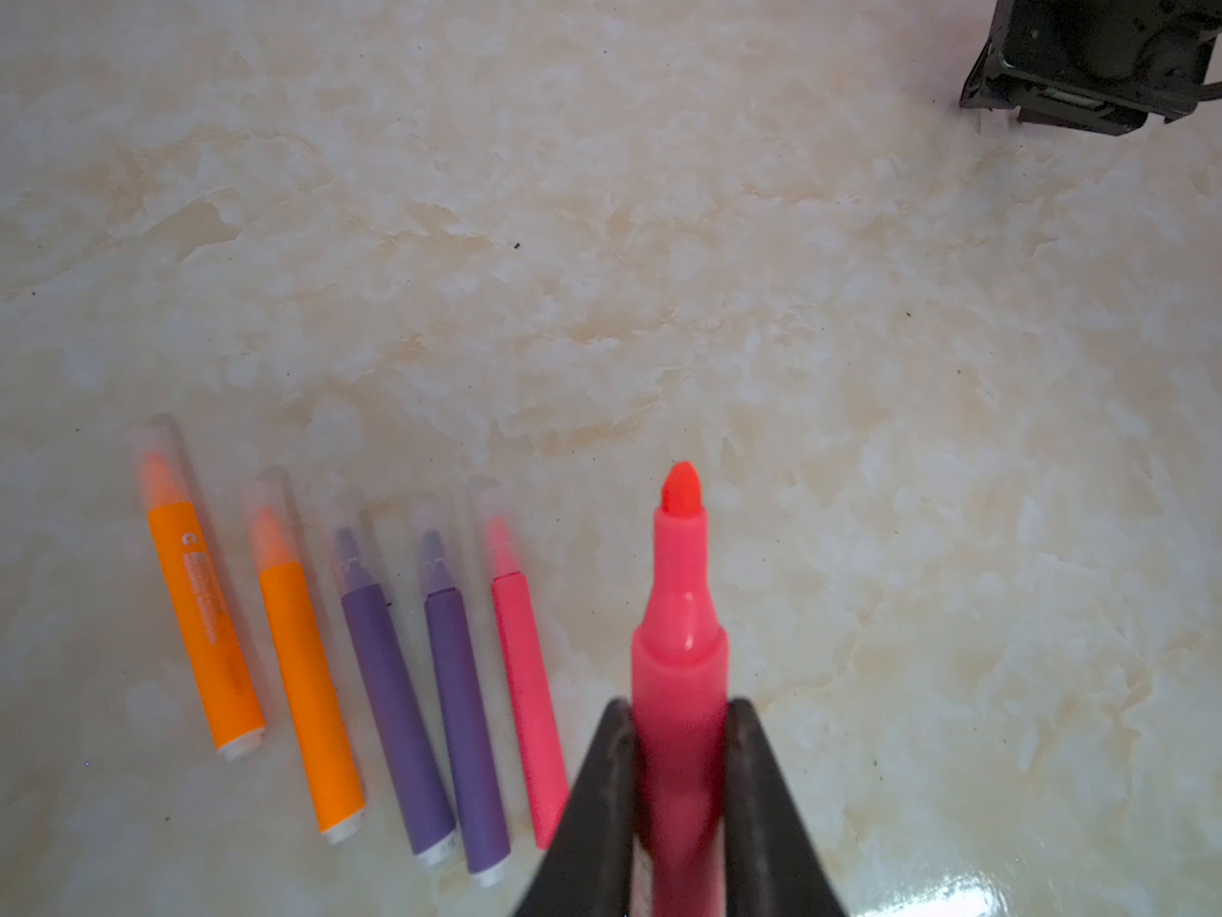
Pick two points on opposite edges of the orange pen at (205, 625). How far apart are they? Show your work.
Real span ≈ 14.0 cm
Edges: (141, 426), (246, 753)
Span in the image = √((246 - 141)² + (753 - 426)²) = 343 px
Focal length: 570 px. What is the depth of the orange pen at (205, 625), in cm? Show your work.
Depth = focal length · real span / span in the image = 570 · 14.0 / 343 = 23.3 cm
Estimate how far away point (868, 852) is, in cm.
23.1
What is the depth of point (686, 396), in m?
0.287
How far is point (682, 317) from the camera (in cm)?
30.0
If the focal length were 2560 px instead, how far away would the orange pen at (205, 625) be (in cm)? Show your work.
Depth = focal length · real span / span in the image = 2560 · 14.0 / 343 = 104.5 cm
